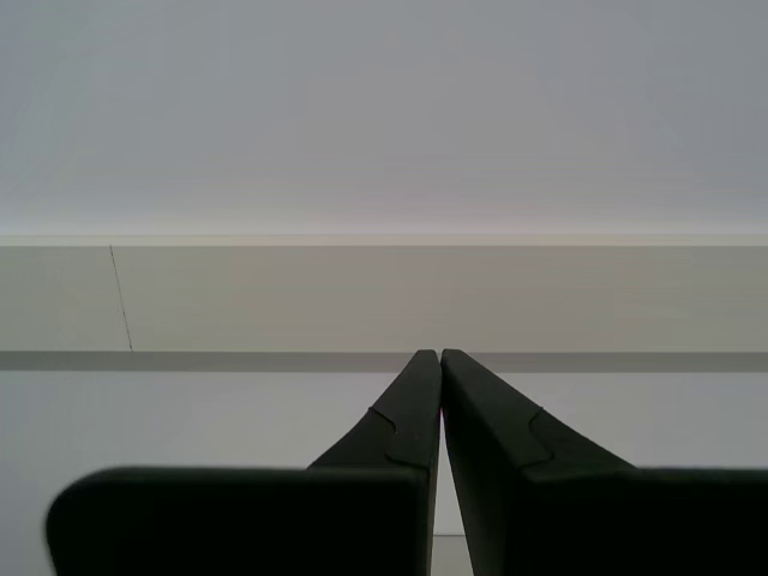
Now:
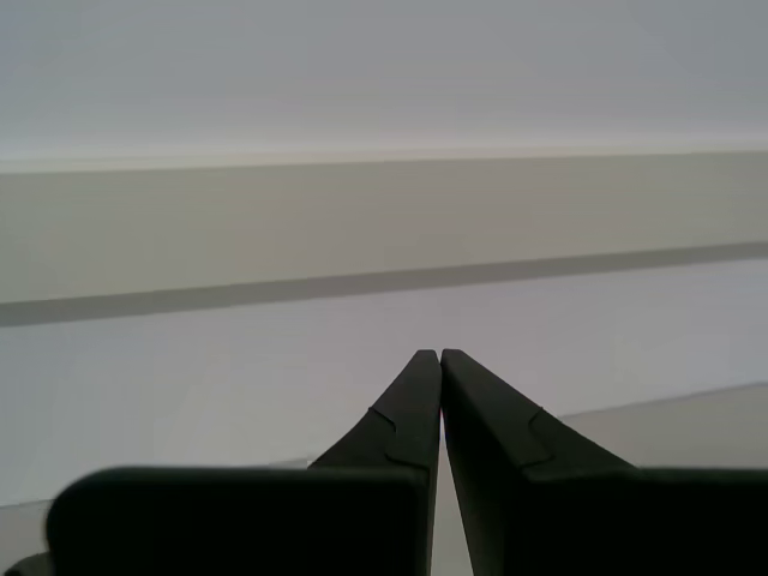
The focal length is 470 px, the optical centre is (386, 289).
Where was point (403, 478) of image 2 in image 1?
on the gripper
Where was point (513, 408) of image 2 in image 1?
on the gripper
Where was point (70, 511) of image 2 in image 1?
on the gripper
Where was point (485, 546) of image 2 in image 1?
on the gripper
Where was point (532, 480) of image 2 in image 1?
on the gripper
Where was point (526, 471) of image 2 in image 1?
on the gripper
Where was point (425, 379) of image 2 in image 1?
on the gripper
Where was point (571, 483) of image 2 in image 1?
on the gripper
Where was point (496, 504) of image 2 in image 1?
on the gripper
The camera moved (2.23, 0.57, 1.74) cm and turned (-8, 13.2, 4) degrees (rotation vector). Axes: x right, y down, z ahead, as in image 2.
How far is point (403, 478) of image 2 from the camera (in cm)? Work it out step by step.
In image 1: it moves with the camera, so can't triangulate
Depth by eye ≈ 3.4 cm
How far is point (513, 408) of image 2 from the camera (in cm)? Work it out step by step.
In image 1: it moves with the camera, so can't triangulate
Depth by eye ≈ 7.3 cm
